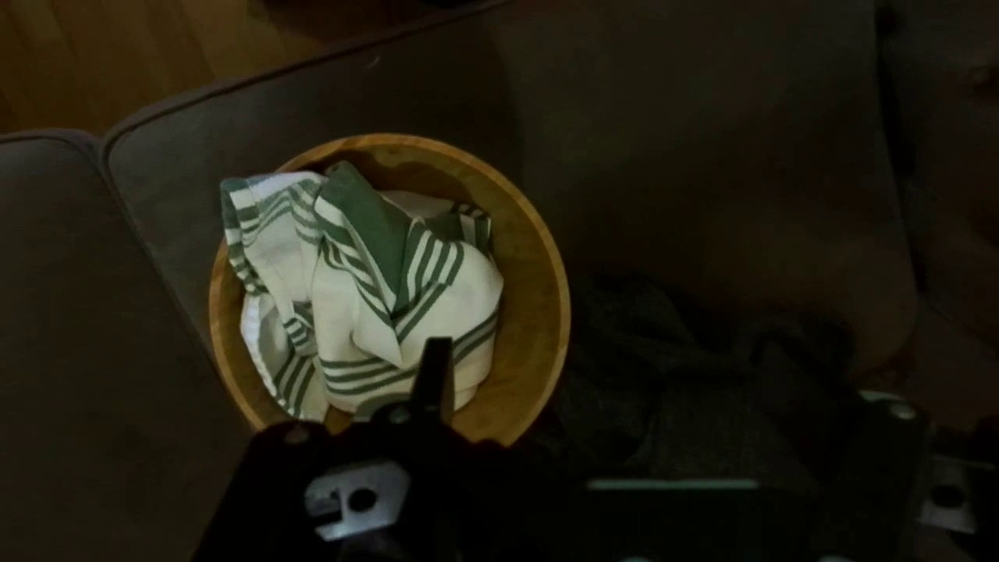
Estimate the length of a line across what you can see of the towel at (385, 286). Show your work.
Actual span ≈ 21.1 cm
Edge pixels: (243, 308), (496, 269)
Span in the image = √((496 − 243)² + (308 − 269)²) = 256 px
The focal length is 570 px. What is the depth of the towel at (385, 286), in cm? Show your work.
Distance = focal length × actual span / span in the image = 570 × 21.1 / 256 = 47.0 cm
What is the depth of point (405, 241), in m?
0.457
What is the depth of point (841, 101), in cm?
63.8
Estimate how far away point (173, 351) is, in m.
0.566
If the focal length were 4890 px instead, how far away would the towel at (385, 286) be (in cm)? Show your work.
Distance = focal length × actual span / span in the image = 4890 × 21.1 / 256 = 403.0 cm
